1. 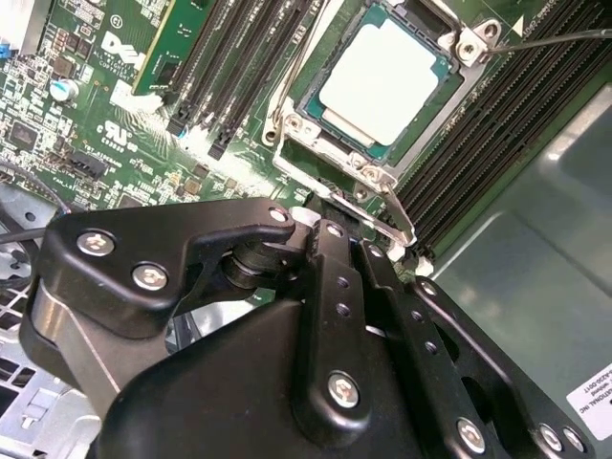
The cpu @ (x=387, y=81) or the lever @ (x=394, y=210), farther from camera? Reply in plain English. In terms of distance to the camera, between the cpu @ (x=387, y=81) and the lever @ (x=394, y=210) the larger belongs to the lever.
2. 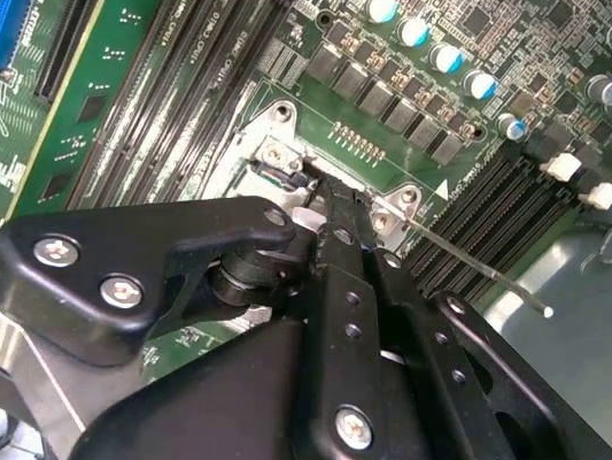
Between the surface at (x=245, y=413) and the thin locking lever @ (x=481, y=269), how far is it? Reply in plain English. From the thin locking lever @ (x=481, y=269) to the surface at (x=245, y=413) it is 14.6 cm.
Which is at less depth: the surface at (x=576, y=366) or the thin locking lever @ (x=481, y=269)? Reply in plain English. Between the surface at (x=576, y=366) and the thin locking lever @ (x=481, y=269), the one closer to the camera is the surface at (x=576, y=366).
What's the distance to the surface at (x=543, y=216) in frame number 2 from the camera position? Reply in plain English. The distance from the camera to the surface at (x=543, y=216) in frame number 2 is 17.3 cm.
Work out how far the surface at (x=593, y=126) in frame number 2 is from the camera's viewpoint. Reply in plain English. Seen from the camera, the surface at (x=593, y=126) in frame number 2 lies at a depth of 16.1 cm.
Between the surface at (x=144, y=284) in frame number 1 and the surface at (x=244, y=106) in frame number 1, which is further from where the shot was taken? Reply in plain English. Checking the surface at (x=244, y=106) in frame number 1 against the surface at (x=144, y=284) in frame number 1, the farther from the camera turns out to be the surface at (x=244, y=106) in frame number 1.
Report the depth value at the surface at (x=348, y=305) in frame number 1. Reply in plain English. The surface at (x=348, y=305) in frame number 1 is at a depth of 8.5 cm.
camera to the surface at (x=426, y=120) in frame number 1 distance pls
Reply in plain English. The surface at (x=426, y=120) in frame number 1 is at a depth of 18.4 cm.
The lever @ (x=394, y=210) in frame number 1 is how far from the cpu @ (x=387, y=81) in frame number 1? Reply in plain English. A string stretched from the cpu @ (x=387, y=81) in frame number 1 to the lever @ (x=394, y=210) in frame number 1 would measure 6.4 cm.
